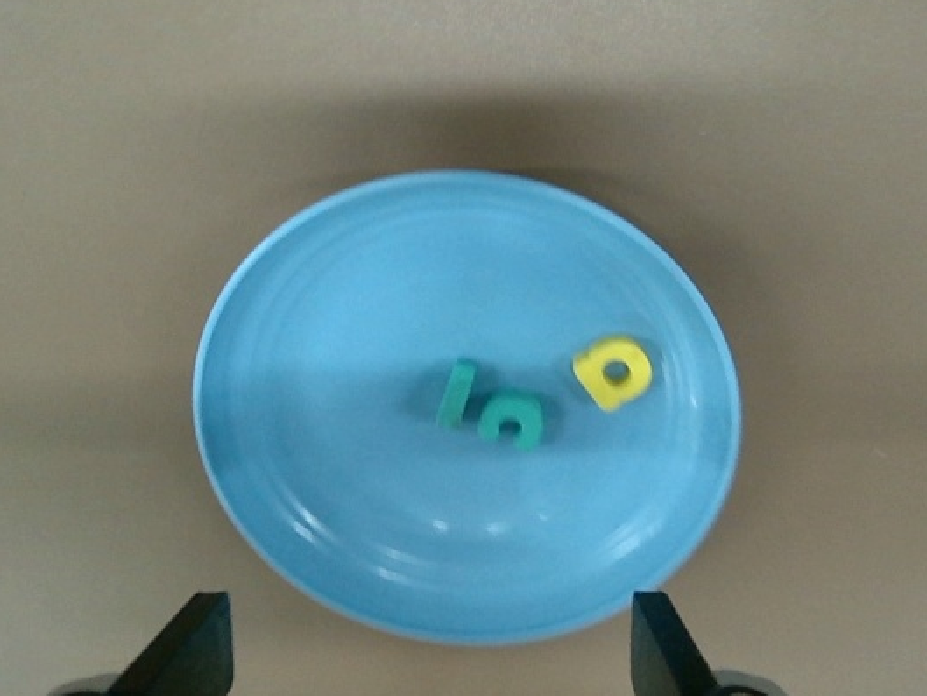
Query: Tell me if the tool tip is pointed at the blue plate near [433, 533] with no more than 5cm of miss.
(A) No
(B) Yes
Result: (B)
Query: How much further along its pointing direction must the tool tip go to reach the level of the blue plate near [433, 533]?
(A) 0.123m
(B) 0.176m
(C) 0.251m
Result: (A)
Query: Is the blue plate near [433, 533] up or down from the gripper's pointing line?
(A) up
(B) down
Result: (B)
